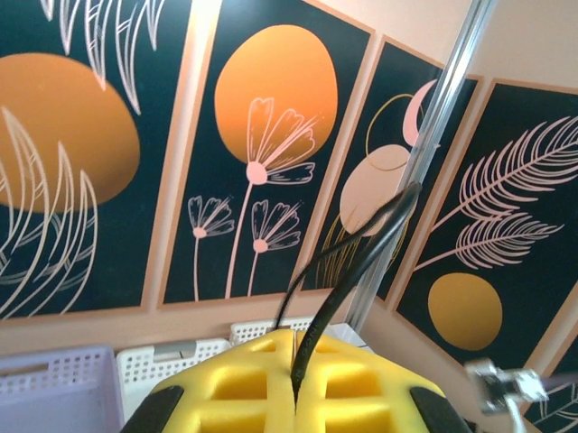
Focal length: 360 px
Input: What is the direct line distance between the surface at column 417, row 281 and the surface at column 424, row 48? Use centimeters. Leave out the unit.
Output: 56.2
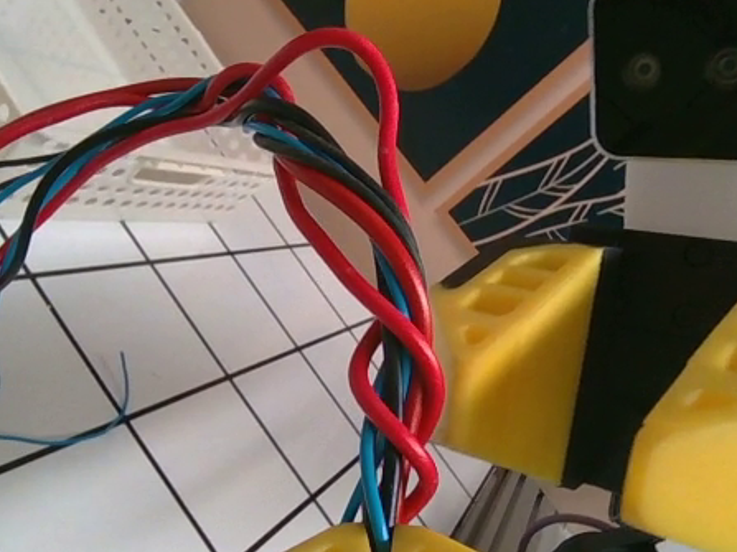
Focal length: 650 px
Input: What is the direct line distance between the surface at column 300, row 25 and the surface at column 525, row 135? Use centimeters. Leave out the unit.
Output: 29.8
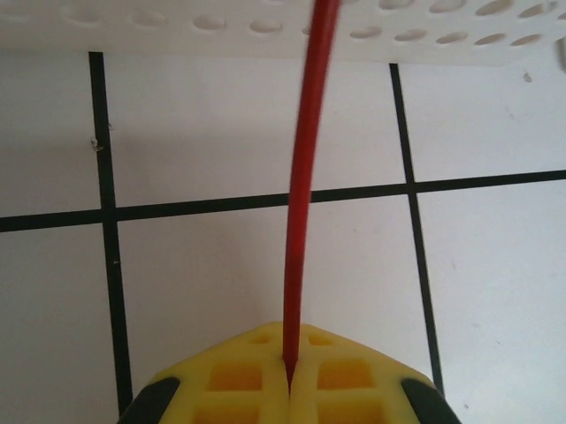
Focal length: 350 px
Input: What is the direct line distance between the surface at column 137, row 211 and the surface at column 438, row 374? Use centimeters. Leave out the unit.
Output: 11.4
